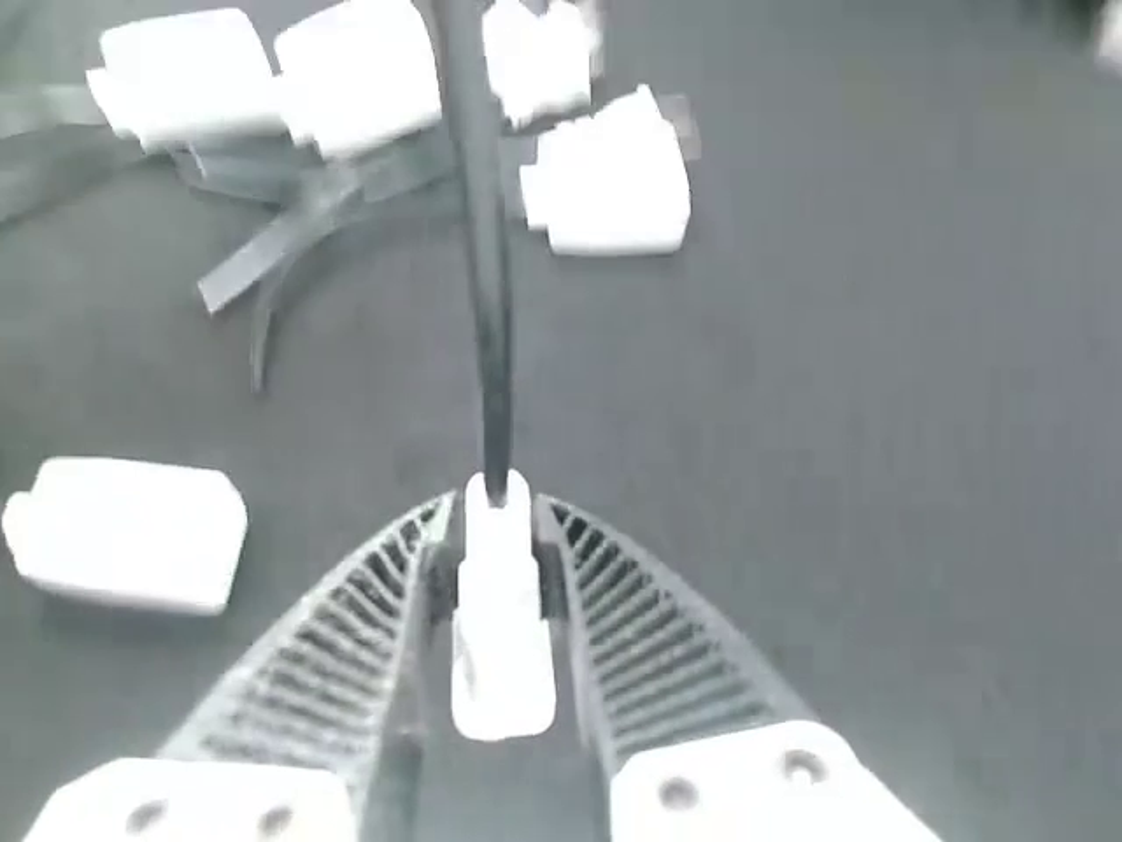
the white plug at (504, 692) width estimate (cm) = 1.2
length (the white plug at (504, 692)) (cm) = 3.7
